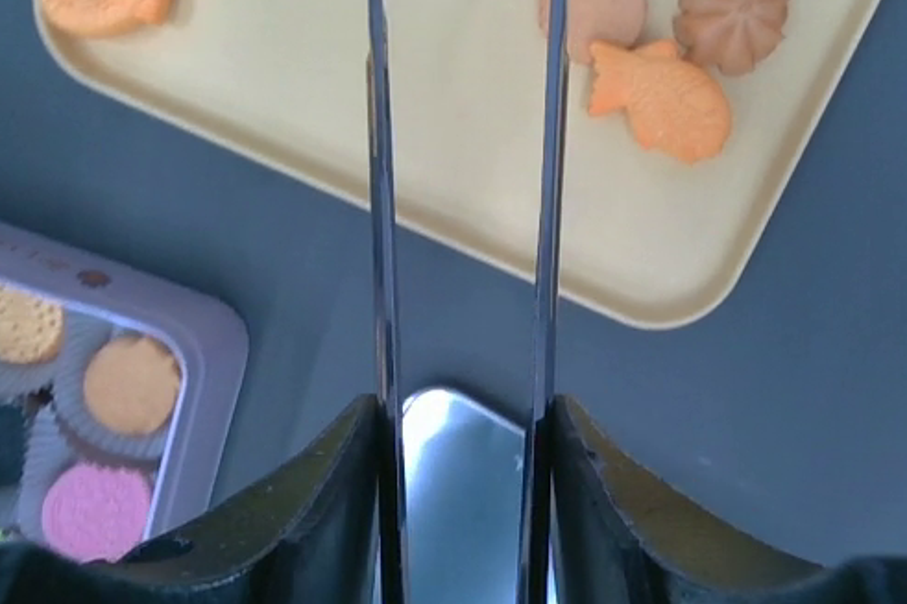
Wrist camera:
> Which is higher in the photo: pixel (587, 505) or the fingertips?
the fingertips
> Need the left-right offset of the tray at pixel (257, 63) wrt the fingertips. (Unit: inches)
left: 3.6 in
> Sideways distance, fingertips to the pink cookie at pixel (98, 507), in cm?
left: 16.6 cm
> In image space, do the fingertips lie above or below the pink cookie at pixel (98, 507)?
above
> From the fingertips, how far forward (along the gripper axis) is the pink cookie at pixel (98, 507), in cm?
5.7 cm
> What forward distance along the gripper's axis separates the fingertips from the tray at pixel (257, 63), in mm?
191 mm
